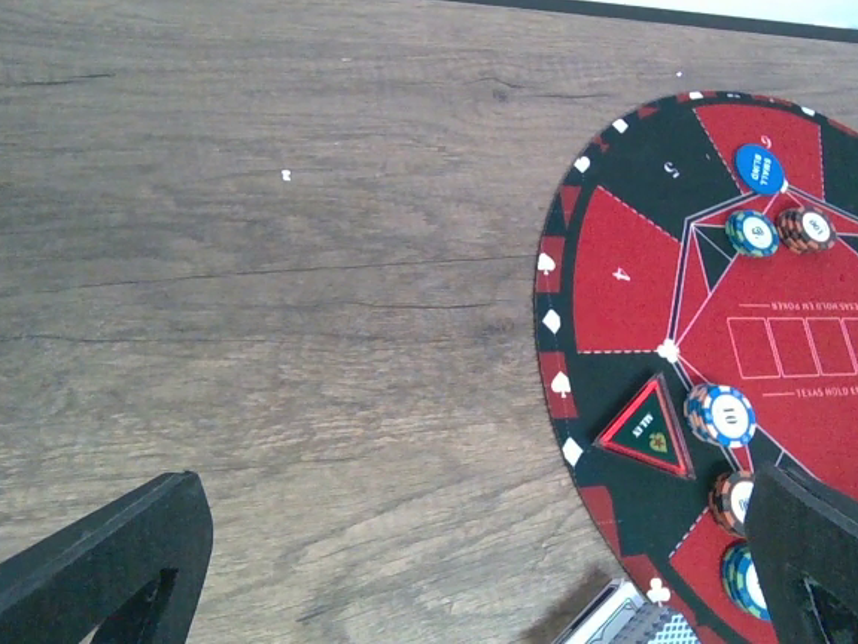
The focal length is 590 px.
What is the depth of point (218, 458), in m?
0.303
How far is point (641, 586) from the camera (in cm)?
33.9
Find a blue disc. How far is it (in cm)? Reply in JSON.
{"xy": [758, 167], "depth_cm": 49.8}
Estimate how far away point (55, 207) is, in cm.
32.6
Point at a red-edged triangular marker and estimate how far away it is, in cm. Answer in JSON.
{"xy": [645, 434], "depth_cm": 37.2}
